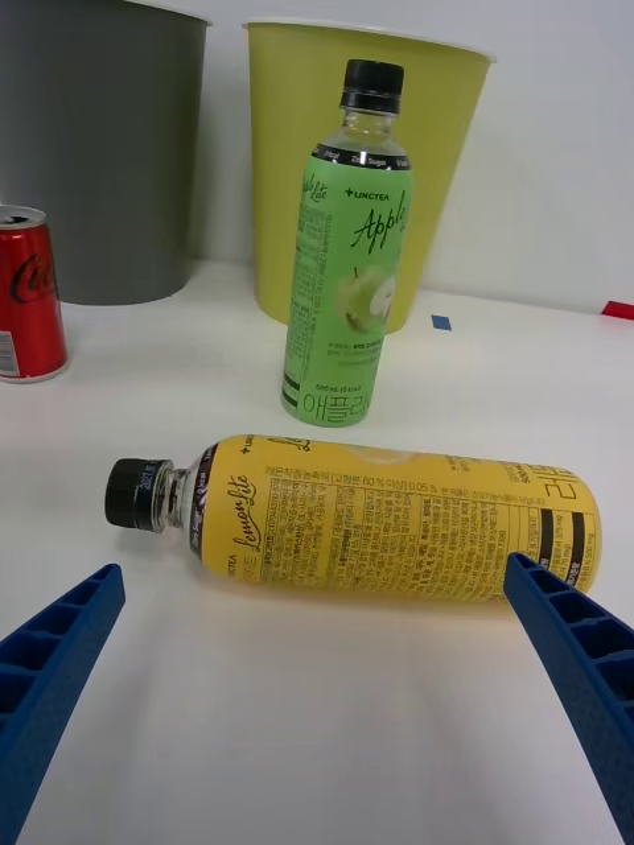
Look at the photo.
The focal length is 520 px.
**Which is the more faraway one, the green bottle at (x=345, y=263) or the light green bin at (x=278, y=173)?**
The light green bin

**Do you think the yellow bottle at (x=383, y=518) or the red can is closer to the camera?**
The yellow bottle

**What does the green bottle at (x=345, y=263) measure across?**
61 mm

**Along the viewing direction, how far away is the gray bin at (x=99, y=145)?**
407 mm

